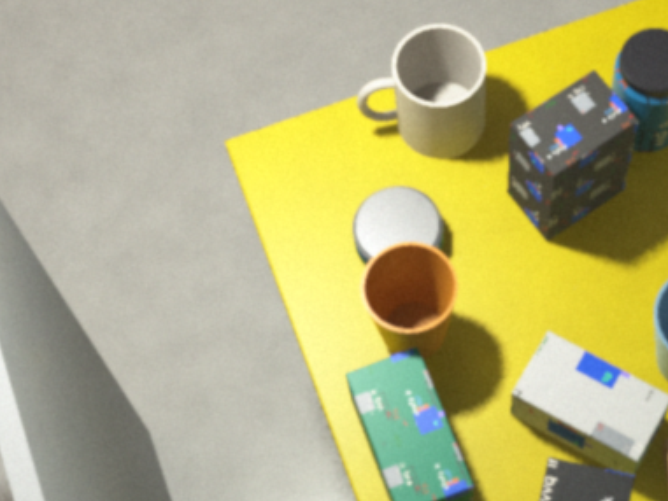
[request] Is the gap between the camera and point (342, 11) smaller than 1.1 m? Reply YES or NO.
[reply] NO
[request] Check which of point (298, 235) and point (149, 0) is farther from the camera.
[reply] point (149, 0)
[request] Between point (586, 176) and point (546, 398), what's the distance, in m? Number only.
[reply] 0.21
